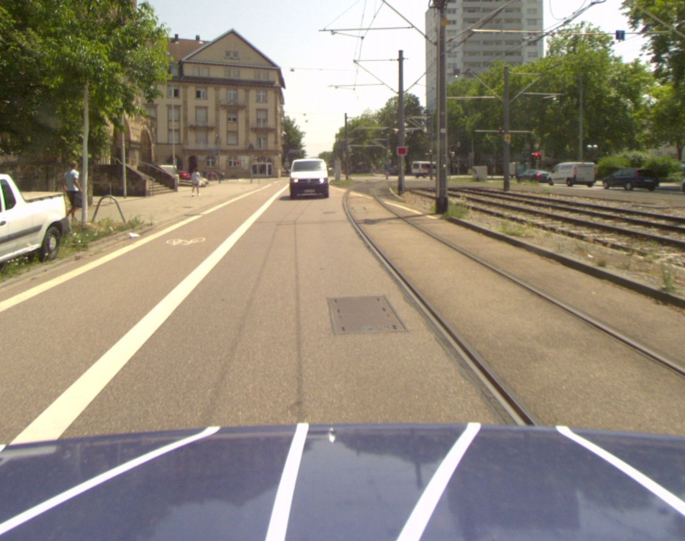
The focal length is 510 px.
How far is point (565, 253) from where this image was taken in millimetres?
9175

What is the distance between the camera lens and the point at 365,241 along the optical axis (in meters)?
11.2

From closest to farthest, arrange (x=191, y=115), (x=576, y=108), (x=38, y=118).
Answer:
(x=38, y=118)
(x=576, y=108)
(x=191, y=115)

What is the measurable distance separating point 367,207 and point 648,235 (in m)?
8.64

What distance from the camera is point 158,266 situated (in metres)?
8.89

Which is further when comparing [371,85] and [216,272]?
[371,85]

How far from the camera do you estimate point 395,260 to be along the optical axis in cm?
884

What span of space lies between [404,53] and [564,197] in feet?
34.9

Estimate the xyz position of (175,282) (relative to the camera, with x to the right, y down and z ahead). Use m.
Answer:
(-2.55, 0.16, 7.60)

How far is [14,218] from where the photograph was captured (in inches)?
288

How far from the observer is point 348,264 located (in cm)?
866

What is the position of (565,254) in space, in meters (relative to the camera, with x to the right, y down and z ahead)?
(3.74, -0.33, 9.05)

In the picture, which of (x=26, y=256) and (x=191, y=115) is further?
(x=191, y=115)

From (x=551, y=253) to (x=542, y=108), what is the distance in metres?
71.0

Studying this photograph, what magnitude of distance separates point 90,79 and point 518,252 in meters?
8.93

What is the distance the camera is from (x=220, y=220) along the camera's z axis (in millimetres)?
16076

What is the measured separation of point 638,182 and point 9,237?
35.3 meters

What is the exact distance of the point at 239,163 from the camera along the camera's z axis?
241 feet

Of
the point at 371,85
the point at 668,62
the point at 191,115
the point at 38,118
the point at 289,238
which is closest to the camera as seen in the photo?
the point at 289,238

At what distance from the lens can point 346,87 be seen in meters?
25.7

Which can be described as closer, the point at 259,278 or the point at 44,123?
the point at 259,278

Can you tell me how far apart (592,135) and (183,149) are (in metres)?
60.6

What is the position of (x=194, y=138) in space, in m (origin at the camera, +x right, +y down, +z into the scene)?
(-23.45, -20.45, 75.35)
